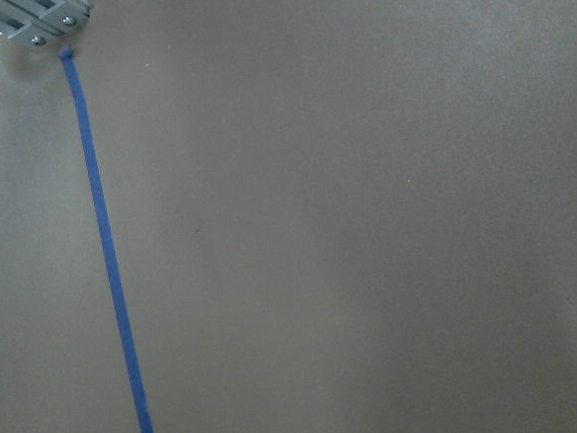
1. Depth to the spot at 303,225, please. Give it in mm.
The depth is 277 mm.
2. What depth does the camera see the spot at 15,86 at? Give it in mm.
379 mm.
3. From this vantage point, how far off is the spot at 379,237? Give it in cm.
Somewhere near 26.0 cm.
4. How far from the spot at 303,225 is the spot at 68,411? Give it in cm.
It's about 22.7 cm.
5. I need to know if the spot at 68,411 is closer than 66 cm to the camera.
yes
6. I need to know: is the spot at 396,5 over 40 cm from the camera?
no
